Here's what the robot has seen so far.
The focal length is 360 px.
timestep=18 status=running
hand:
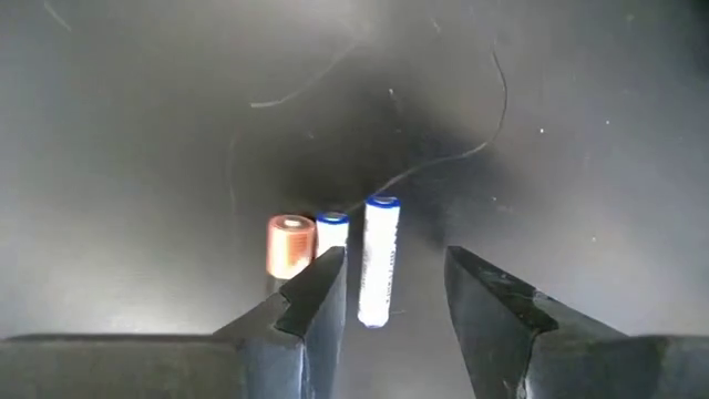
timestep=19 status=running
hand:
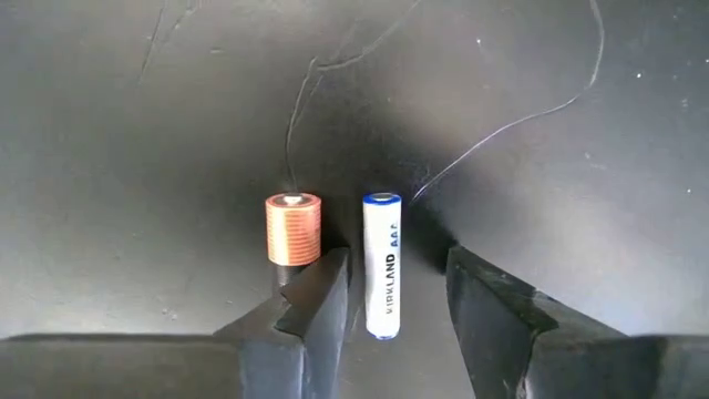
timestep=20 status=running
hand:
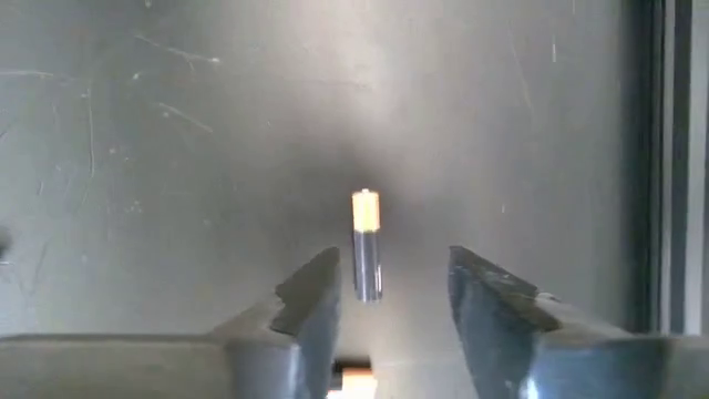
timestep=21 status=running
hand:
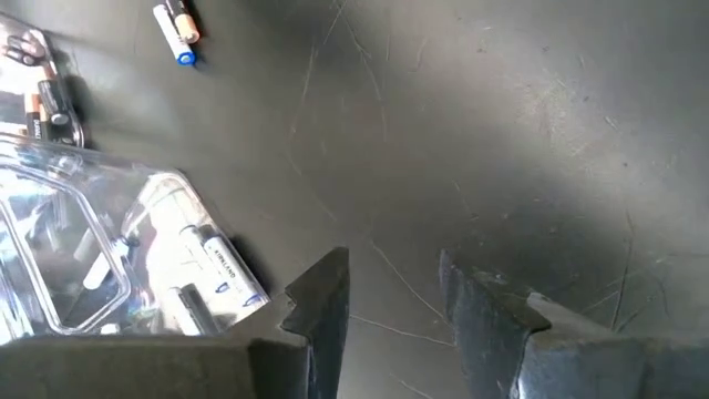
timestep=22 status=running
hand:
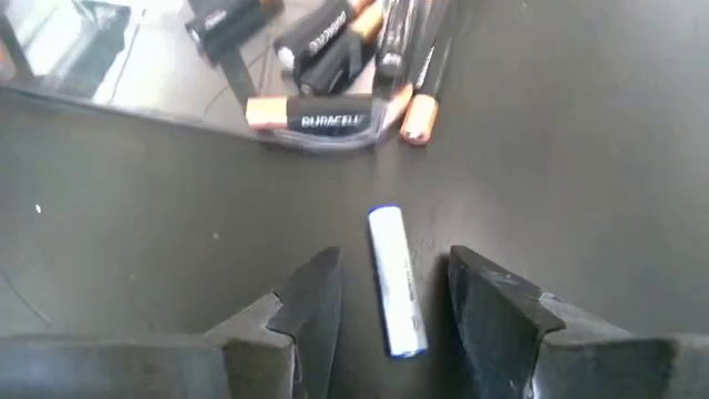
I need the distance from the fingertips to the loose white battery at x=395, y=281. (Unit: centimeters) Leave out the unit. 0.9
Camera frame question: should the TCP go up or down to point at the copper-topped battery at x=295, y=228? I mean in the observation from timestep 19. up
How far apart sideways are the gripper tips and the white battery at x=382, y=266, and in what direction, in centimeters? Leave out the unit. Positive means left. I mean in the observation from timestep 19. 0.5
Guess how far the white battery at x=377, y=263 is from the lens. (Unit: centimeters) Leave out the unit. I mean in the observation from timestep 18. 11.2
